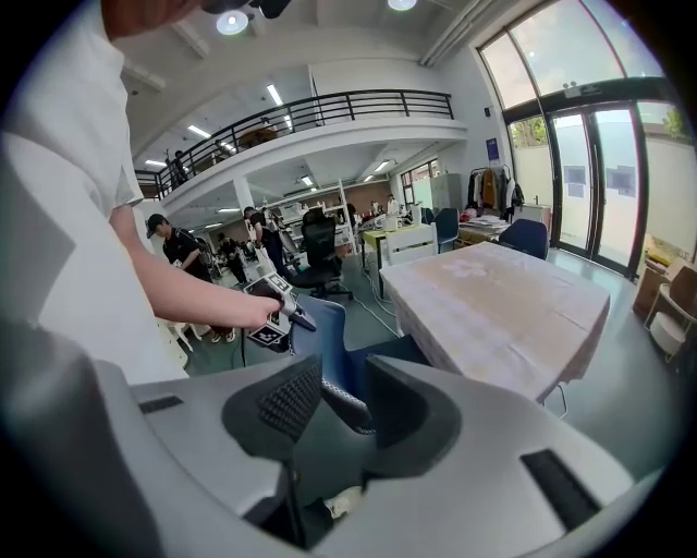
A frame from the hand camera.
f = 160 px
Query: Estimate the true distance between the spot at pixel (478, 330) and the spot at pixel (350, 244). [m]
Result: Roughly 3.67m.
Query: Estimate the true distance between the spot at pixel (325, 410) and the spot at pixel (346, 257). [m]
Result: Roughly 3.19m.
Query: Estimate the true distance between the spot at pixel (260, 135) and the spot at pixel (468, 276). [m]
Result: Roughly 4.78m.
Query: How much distance separates the camera from the spot at pixel (325, 410)? [m]
Result: 0.86m or so.
Query: Which one is deeper in the image, the spot at pixel (468, 276) or the spot at pixel (346, 257)?
Result: It would be the spot at pixel (346, 257).
